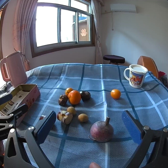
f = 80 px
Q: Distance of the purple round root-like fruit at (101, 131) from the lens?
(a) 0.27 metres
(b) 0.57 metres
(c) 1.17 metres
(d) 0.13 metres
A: (d) 0.13 metres
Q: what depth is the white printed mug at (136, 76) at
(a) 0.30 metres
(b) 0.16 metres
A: (a) 0.30 metres
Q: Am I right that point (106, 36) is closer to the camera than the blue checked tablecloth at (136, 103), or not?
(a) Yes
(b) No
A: (b) No
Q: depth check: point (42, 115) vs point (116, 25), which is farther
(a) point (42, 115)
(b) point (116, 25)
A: (b) point (116, 25)
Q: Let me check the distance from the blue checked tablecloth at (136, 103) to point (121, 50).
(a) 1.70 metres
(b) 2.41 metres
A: (b) 2.41 metres
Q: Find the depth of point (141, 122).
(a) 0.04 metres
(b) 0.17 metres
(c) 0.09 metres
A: (b) 0.17 metres
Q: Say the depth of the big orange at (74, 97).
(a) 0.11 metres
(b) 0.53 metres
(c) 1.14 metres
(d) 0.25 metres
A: (d) 0.25 metres
